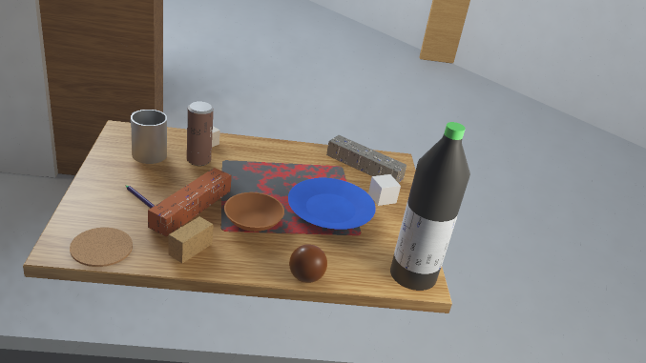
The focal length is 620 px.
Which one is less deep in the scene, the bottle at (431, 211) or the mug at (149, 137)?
The bottle.
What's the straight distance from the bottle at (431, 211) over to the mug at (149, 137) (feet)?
2 ft.
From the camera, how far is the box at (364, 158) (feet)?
5 ft.
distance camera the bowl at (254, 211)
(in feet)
4 ft.
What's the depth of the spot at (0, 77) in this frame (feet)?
7 ft.
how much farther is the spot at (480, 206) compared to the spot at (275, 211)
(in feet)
5 ft.
